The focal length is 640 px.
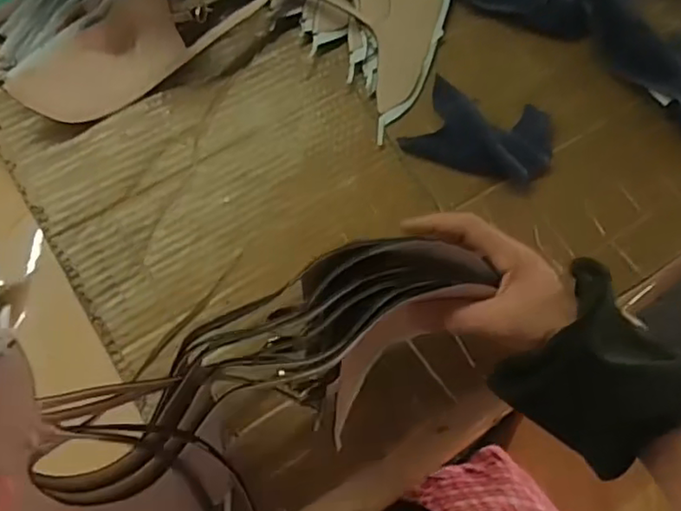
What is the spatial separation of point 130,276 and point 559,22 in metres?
0.457

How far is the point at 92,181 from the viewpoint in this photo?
53.1cm

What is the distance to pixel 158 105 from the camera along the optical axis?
56.2 centimetres

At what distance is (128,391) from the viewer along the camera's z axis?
39.8 cm

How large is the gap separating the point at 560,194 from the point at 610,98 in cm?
11.7

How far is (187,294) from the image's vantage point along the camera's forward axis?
1.673 feet

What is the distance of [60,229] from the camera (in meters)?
0.520

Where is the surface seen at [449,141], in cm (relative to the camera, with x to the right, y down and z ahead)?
(9.6, -10.0, 55.9)

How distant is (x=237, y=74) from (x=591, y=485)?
564 millimetres

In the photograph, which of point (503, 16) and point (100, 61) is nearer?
point (100, 61)

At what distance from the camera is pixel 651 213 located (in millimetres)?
560

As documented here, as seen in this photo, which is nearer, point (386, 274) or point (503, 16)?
point (386, 274)

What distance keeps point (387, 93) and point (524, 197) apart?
153mm

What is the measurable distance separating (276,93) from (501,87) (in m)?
0.210

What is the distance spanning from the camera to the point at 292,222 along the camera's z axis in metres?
0.538

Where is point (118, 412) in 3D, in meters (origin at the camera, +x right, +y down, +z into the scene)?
(-0.164, 0.116, 0.470)

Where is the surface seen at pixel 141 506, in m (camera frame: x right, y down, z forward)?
(-0.130, 0.165, 0.417)

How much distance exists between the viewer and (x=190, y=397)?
0.398 m

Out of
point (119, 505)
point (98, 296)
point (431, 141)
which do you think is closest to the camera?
point (119, 505)

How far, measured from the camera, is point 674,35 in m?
0.606

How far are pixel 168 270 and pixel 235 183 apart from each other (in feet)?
0.310

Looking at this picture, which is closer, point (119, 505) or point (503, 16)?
point (119, 505)

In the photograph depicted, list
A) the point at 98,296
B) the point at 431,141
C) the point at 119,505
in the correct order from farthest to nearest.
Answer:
1. the point at 431,141
2. the point at 98,296
3. the point at 119,505
